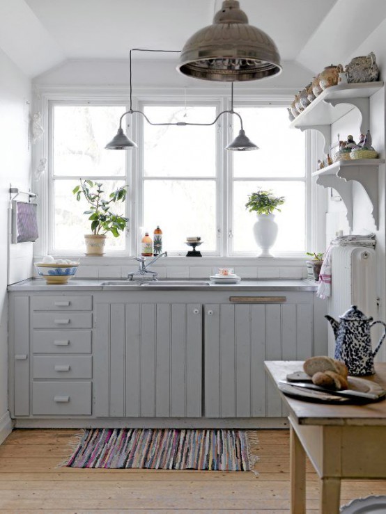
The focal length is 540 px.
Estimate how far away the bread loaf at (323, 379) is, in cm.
168.6
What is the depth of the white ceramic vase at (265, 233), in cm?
440.2
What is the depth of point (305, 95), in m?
3.816
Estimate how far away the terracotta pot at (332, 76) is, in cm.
333.8
